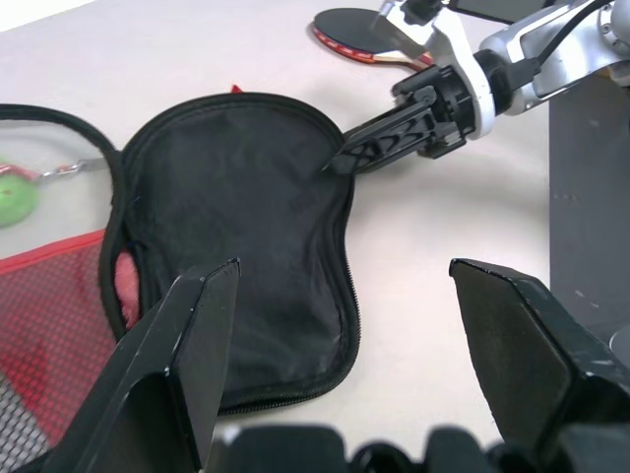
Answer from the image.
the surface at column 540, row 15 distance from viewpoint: 267 millimeters
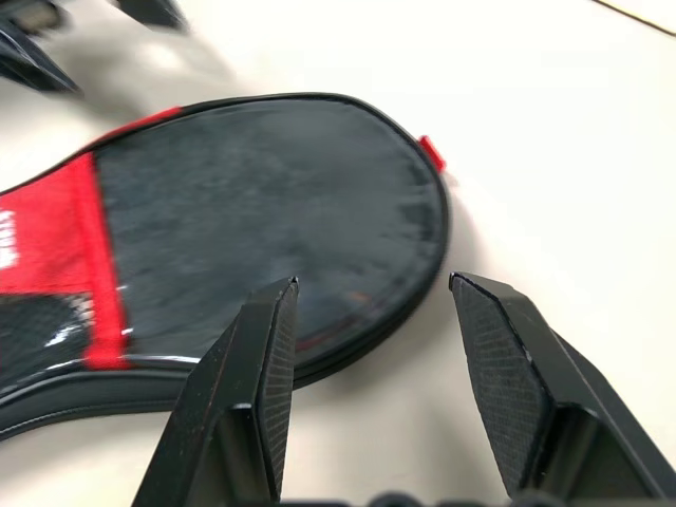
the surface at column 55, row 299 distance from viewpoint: 148 millimeters
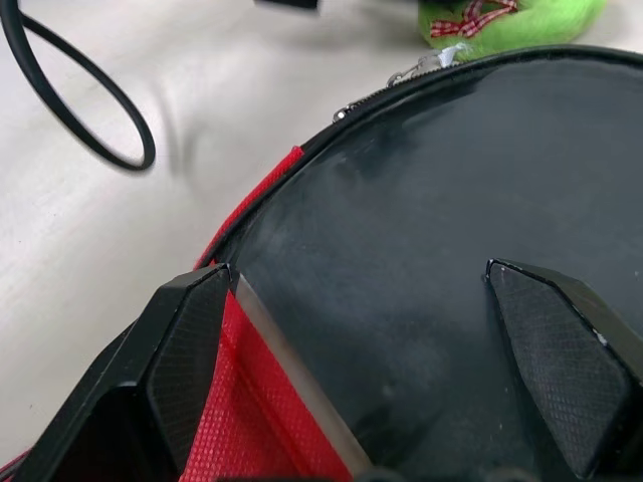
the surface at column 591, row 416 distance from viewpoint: 66 millimeters
